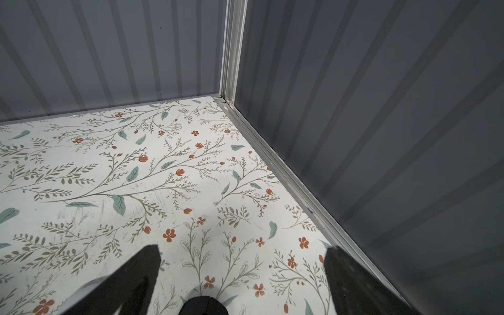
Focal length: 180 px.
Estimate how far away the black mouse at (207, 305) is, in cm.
19.4
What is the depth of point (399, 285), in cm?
27.4
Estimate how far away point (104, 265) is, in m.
0.211
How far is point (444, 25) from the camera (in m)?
0.184
